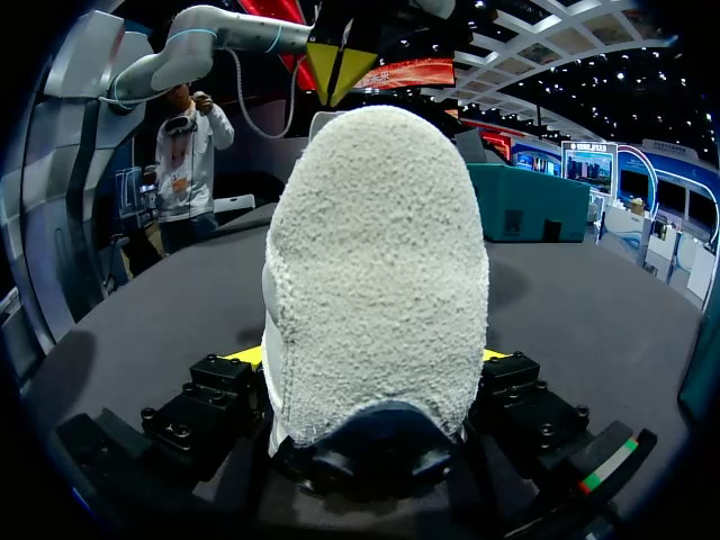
### Would you say the surface at (564, 253) or the surface at (207, 372) is farther from the camera? Answer in a sentence.
Of the surface at (564, 253) and the surface at (207, 372), the one sitting further away is the surface at (564, 253).

### Give the depth of the surface at (531, 162) relative to the camera. I need it in m. Roughly is fine. Answer in a sentence.
In this image, the depth of the surface at (531, 162) is roughly 5.1 meters.

### How much distance lies between the surface at (207, 372) and the surface at (564, 253), point to point, in m? Roughly is fine. Answer in a sentence.
The distance of the surface at (207, 372) from the surface at (564, 253) is about 0.5 meters.

### What's the distance from my viewpoint to the surface at (192, 318), in m? Roughly is fine. Answer in a sentence.
The range from the camera to the surface at (192, 318) is 0.2 meters.

### What depth would a depth sensor at the camera report for the surface at (495, 152), in m? Roughly is fine. Answer in a sentence.
The range from the camera to the surface at (495, 152) is 2.5 meters.

### Depth reading at the surface at (521, 96), in m? Roughly is fine. Answer in a sentence.
From the viewpoint of this photo, the surface at (521, 96) is 4.2 meters away.

### Range to the surface at (467, 73), in m? Roughly is fine. Answer in a sentence.
The camera sees the surface at (467, 73) at a depth of 4.3 meters.

